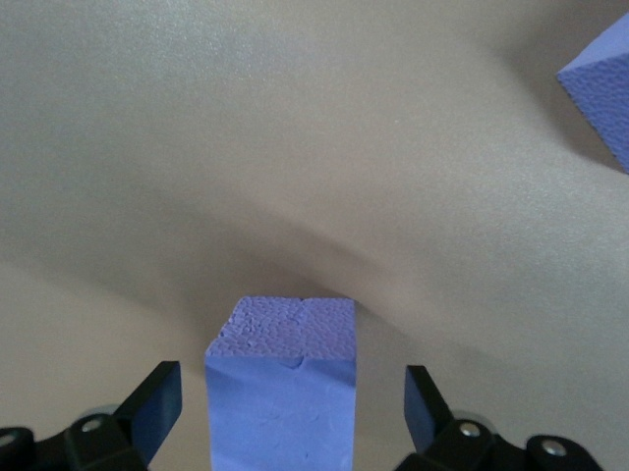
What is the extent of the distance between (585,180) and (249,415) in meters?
0.181

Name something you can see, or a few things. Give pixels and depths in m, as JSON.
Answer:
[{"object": "purple block", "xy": [282, 393], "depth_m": 0.149}]

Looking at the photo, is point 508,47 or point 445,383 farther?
point 445,383

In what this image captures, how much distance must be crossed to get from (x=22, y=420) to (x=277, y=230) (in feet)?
0.680

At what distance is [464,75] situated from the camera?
0.166 meters

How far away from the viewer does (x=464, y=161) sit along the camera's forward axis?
6.91 inches

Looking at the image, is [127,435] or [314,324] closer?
[127,435]

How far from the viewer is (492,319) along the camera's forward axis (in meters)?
0.195

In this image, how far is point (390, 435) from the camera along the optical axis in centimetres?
21.8

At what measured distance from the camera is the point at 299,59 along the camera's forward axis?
0.170 metres

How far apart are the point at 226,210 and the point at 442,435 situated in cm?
13.7

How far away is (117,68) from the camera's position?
17.7 centimetres

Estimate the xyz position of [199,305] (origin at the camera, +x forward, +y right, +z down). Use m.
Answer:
(0.206, -0.064, 0.036)

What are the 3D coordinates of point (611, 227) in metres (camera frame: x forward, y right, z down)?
(0.178, 0.139, -0.006)

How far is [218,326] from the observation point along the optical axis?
20.8 centimetres

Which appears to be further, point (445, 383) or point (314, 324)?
point (445, 383)

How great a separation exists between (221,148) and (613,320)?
0.697 feet

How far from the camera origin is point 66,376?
225 mm
